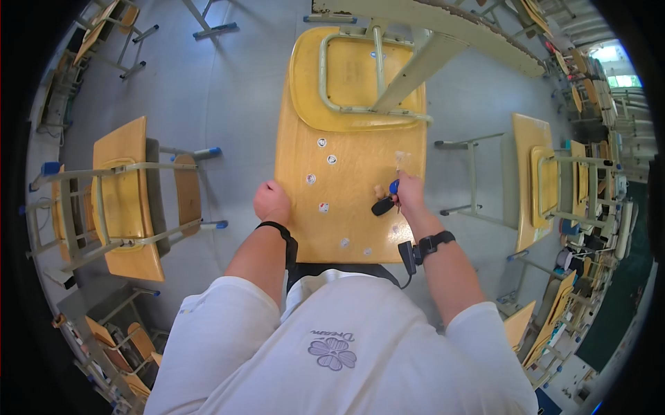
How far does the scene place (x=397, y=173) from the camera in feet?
1.824

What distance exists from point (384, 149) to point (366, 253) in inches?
11.31

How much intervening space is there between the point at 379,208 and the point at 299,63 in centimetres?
44.5

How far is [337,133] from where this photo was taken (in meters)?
0.518

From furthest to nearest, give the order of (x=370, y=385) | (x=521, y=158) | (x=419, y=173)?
1. (x=521, y=158)
2. (x=419, y=173)
3. (x=370, y=385)

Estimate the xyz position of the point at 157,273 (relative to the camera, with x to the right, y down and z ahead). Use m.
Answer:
(-0.634, 0.225, 0.507)

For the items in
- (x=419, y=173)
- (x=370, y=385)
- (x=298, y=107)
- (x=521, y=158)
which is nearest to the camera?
(x=370, y=385)

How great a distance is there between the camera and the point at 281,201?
496 millimetres

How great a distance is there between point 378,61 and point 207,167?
4.070 ft

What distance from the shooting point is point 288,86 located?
18.42 inches

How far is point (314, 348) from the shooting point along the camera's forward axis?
17.5 centimetres

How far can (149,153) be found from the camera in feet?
1.921

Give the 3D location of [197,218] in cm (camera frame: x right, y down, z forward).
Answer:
(-62.8, 4.1, 78.5)

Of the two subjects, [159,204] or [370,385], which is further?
[159,204]

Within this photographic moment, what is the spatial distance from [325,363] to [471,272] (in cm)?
30.7

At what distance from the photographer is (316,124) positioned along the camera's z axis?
1.644 ft

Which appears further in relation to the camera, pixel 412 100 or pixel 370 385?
pixel 412 100

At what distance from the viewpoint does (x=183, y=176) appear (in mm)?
690

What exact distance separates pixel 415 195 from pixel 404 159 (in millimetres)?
141

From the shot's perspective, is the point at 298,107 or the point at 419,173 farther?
the point at 419,173

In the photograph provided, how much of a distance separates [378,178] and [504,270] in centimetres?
231.1

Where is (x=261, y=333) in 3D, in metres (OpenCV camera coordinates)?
(-0.082, 0.130, 0.184)

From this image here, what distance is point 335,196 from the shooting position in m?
0.547
